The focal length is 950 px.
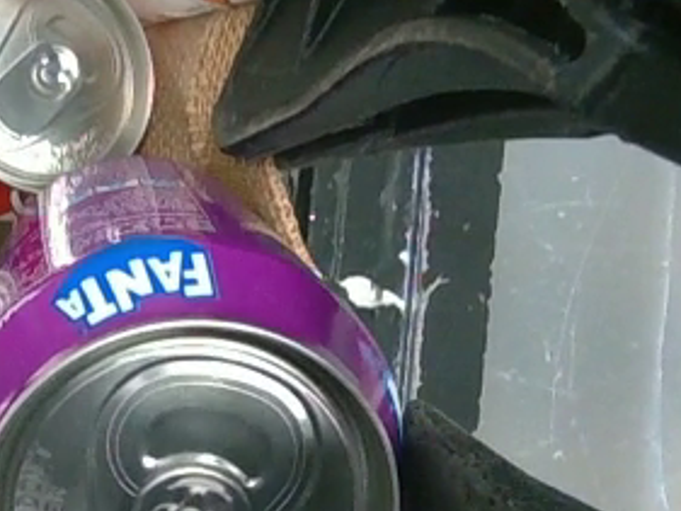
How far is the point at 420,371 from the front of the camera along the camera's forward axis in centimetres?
45.7

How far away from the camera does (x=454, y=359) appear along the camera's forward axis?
47.4 centimetres

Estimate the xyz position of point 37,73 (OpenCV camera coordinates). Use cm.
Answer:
(-6.5, -3.9, 19.9)

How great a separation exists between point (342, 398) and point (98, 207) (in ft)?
0.163

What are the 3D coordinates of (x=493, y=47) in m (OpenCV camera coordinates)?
(0.016, -0.023, 0.111)

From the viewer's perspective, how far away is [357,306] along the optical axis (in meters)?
0.431

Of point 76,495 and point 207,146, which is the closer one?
point 76,495

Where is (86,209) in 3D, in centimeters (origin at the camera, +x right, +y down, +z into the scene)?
(-3.9, -0.7, 14.1)

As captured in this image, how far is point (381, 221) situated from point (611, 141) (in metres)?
0.179

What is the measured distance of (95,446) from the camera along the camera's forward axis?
110 millimetres

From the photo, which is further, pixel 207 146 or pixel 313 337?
pixel 207 146

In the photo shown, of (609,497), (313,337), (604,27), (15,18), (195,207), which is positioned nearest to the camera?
(604,27)

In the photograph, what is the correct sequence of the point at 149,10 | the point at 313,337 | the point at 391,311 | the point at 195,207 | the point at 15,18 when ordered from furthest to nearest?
the point at 391,311
the point at 149,10
the point at 15,18
the point at 195,207
the point at 313,337

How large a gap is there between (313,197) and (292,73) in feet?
0.804

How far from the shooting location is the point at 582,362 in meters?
0.546

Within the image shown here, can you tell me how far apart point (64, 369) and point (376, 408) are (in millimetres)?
39

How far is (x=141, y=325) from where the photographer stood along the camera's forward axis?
0.109 meters

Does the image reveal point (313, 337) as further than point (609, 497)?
No

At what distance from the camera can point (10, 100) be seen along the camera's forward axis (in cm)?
19.7

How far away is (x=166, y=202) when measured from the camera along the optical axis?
139 mm

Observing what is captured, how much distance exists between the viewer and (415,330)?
45.4cm

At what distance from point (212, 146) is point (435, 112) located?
6.3 cm
